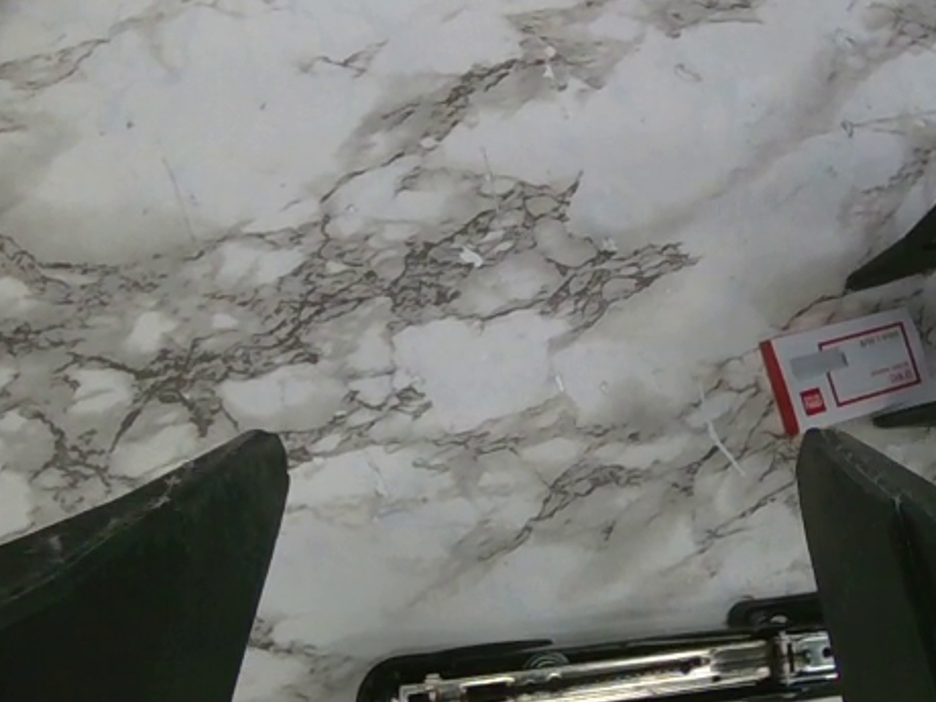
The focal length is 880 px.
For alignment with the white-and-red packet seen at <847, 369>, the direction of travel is right.
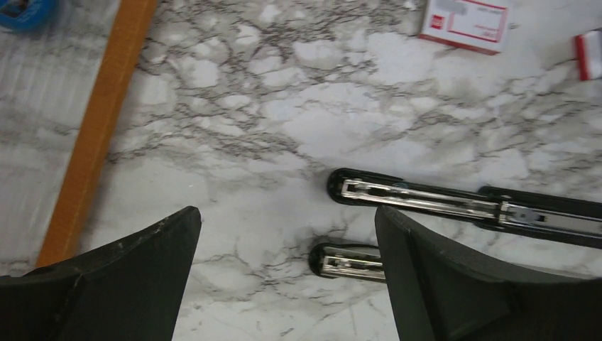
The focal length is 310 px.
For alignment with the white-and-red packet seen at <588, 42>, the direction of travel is right.
